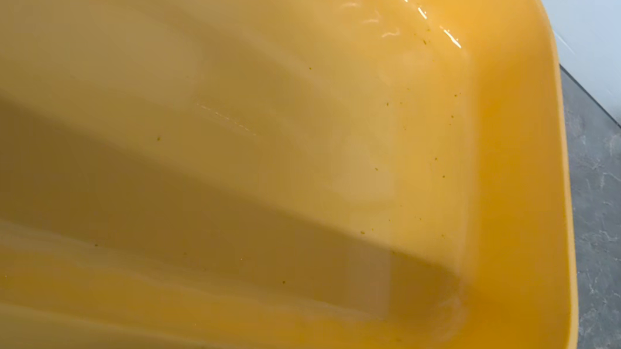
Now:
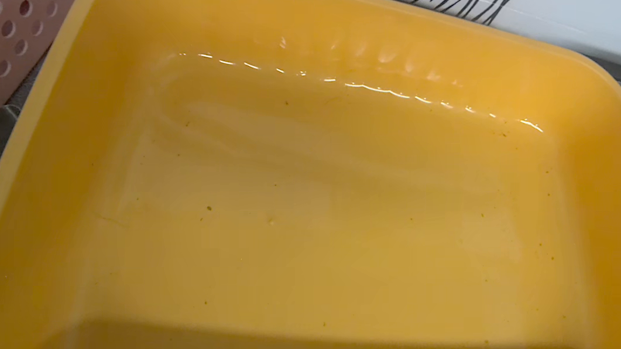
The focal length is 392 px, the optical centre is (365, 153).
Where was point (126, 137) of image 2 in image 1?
out of view
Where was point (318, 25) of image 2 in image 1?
out of view
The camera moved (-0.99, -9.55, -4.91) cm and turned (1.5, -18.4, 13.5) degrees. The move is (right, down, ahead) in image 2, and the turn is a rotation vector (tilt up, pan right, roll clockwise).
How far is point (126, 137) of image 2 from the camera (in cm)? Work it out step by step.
Match in image 1: out of view, so can't triangulate
Depth ≈ 23.9 cm
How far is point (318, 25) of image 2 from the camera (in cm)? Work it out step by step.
Match in image 1: out of view, so can't triangulate
Depth ≈ 25.7 cm
